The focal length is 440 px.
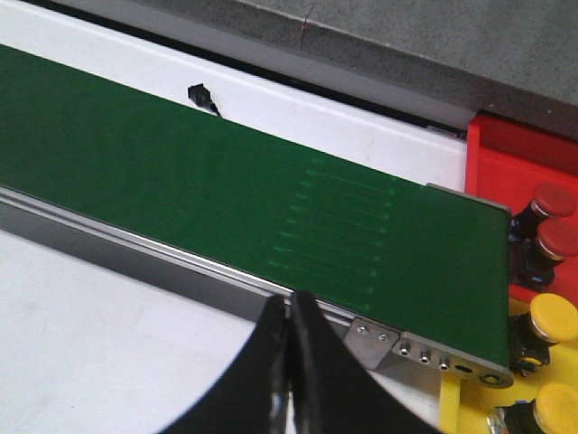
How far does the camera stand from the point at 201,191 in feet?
1.183

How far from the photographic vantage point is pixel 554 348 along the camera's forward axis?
0.391 m

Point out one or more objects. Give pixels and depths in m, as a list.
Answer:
- red tray (506, 153): 0.546 m

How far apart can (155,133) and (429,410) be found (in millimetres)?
320

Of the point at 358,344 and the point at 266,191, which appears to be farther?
the point at 266,191

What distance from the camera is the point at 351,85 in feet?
1.830

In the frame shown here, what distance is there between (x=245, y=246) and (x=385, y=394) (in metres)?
0.268

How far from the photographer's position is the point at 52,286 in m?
0.368

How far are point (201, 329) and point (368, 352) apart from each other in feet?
0.438

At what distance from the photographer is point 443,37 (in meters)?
0.521

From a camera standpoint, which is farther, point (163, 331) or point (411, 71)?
point (411, 71)

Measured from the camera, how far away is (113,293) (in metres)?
0.371

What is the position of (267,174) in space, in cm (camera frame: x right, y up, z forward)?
(-1.6, 2.8, 38.2)

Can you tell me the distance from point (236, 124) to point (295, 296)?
0.323m

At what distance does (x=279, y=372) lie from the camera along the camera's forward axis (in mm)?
80

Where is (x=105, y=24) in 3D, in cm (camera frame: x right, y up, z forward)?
(-24.5, 24.5, 60.7)

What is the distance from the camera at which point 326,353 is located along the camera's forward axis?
8.3 cm

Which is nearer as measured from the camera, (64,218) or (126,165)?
(64,218)
